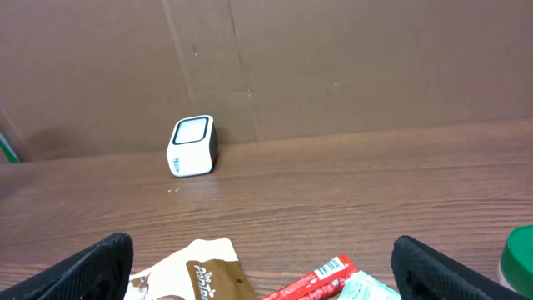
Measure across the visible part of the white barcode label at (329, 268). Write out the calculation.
Actual span ≈ 3.0 cm
Opposite edges: (318, 276), (341, 262)
Span in pixels = sqrt((341 - 318)^2 + (276 - 262)^2) = 27 px
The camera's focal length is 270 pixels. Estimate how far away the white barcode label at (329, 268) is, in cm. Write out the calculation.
Distance = focal length * actual span / span in pixels = 270 * 3.0 / 27 = 30.0 cm
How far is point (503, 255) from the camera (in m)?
0.204
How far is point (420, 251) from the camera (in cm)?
7.9
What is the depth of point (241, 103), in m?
0.634
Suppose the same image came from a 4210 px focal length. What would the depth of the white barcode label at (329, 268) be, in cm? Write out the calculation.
Distance = focal length * actual span / span in pixels = 4210 * 3.0 / 27 = 467.8 cm
